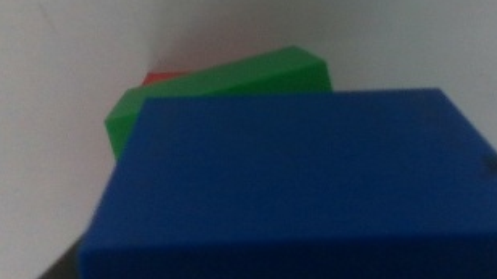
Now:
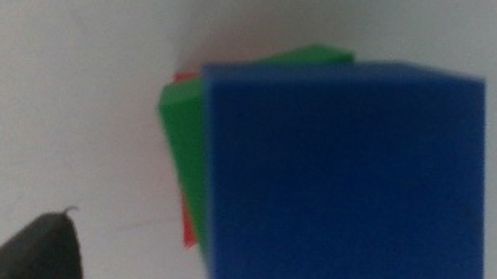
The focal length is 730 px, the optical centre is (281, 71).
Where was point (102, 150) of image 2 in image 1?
[70, 154]
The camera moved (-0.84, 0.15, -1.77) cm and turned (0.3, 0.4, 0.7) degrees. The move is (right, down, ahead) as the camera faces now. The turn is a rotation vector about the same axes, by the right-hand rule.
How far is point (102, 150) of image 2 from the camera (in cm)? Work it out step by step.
Same point in image 1: (70, 154)
Lens distortion: small
With the camera's turn undone = (70, 154) rotated by (-0.3, -0.4, -0.7) degrees = (65, 161)
Parallax in x = 65 - 102 = -37 px
Pixels from centre = 65 - 281 = -216 px
Depth = (focal length × move right - pixels from centre × move ahead) / parallax = (730 × (-0.84) - (-216) × (-1.77)) / (-37) = (-613.2 - 382.32) / (-37) = -995.52 / (-37) = 26.9 cm
